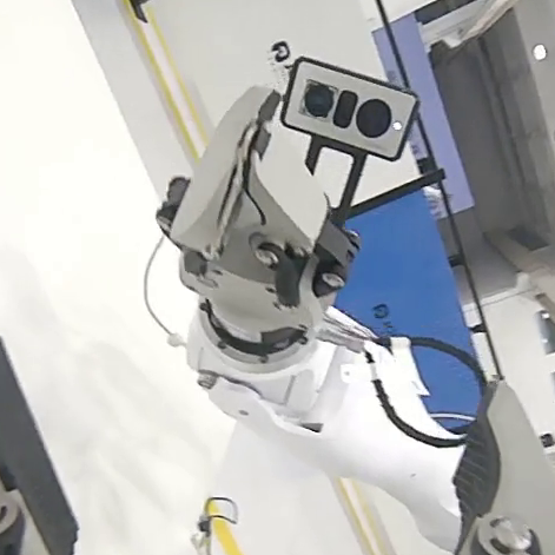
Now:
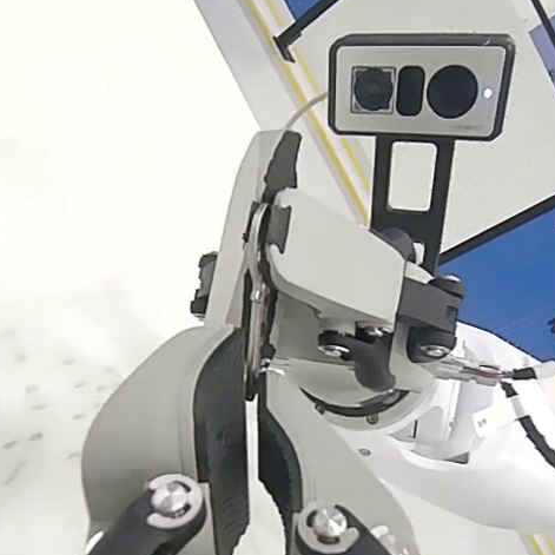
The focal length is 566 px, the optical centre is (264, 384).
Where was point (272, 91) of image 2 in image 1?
[122, 46]
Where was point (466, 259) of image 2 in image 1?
hidden
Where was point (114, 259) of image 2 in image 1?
out of view
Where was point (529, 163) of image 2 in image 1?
hidden
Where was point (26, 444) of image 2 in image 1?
out of view
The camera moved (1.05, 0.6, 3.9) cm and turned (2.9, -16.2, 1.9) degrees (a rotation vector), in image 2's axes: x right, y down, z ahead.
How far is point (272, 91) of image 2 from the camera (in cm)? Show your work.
In image 1: (122, 46)
Lens distortion: too large to triangulate
Estimated depth ≈ 266.2 cm
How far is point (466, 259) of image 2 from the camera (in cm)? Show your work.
In image 1: hidden, so can't triangulate
Estimated depth ≈ 274.5 cm
